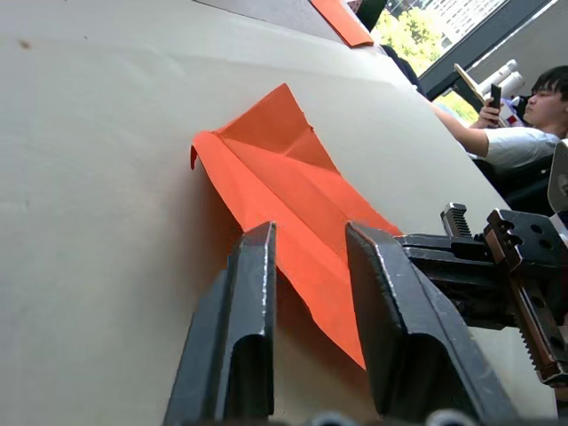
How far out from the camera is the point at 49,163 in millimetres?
122

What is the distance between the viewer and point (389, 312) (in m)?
0.065

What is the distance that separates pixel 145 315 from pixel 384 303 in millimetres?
83

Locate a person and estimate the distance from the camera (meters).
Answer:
(519,147), 0.937 meters

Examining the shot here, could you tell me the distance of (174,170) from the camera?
0.157 metres

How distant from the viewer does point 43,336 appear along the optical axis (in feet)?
0.315

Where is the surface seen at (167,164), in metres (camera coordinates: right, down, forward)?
(-0.052, -0.021, 0.156)

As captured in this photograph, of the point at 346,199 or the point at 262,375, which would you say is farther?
the point at 346,199

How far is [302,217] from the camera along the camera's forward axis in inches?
7.72

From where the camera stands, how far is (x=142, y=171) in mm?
146

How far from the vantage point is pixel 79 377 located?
3.77 inches

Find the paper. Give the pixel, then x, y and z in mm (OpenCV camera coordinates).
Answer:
(293, 186), at (6, -14, 205)

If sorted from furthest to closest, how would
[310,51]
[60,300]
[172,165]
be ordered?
[310,51], [172,165], [60,300]

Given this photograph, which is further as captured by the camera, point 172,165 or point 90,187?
point 172,165

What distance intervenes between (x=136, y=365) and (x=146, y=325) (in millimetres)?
13

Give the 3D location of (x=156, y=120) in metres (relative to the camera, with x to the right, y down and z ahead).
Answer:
(-0.060, -0.043, 0.166)

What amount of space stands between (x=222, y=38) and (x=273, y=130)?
93mm

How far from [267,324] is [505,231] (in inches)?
6.07

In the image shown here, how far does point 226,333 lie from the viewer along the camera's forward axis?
0.202ft
